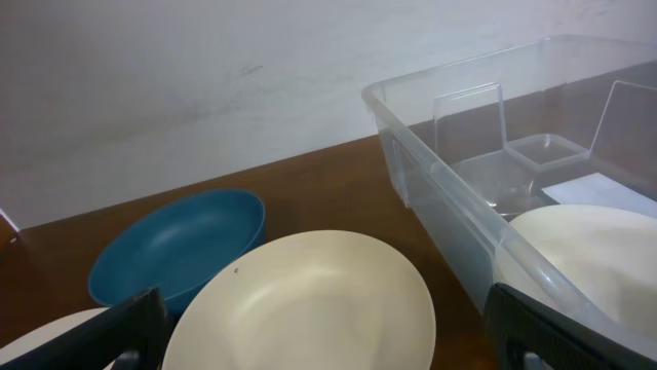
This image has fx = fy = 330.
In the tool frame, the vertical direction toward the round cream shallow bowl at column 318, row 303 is down.
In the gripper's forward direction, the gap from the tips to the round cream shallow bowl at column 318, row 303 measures 16.3 centimeters.
